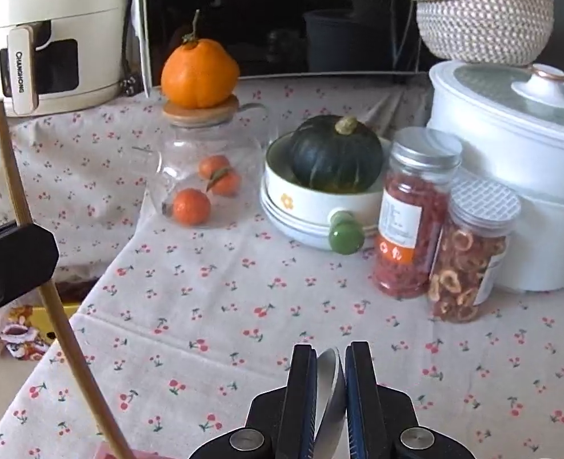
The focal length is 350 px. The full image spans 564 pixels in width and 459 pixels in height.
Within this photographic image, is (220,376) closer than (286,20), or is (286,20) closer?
(220,376)

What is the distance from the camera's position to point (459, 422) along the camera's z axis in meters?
0.272

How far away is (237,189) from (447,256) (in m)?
0.274

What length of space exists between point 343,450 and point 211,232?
27.4 cm

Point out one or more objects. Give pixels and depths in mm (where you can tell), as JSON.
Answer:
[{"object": "chopstick", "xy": [67, 339]}, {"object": "bowl", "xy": [306, 211], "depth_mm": 402}, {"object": "air fryer", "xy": [55, 11], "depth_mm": 458}, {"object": "squash", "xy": [336, 154], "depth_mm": 409}, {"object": "white pot", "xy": [540, 188], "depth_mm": 298}, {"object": "spoon", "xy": [329, 406]}]

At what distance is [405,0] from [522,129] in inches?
13.23

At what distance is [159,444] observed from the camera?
265mm

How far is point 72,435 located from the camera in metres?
0.264

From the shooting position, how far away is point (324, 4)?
1.649ft

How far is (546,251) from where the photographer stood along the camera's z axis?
1.078 feet

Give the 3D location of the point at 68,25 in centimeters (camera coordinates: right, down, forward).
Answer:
(-30.1, -27.8, 48.0)

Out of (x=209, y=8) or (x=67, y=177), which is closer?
(x=209, y=8)

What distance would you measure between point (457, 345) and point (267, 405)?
0.941ft

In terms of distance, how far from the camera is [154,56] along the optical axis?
1.593 feet

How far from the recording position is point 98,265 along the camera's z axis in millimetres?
632

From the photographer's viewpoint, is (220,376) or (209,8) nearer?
(220,376)

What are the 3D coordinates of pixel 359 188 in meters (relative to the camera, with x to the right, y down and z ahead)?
(0.077, -0.041, 0.418)

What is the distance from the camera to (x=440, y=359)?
32.1cm
